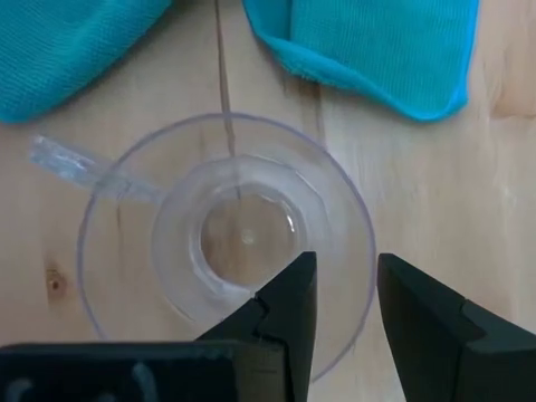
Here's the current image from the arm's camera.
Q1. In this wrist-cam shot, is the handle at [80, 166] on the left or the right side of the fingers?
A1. Left.

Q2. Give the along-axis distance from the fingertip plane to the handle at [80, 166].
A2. 7.6cm.

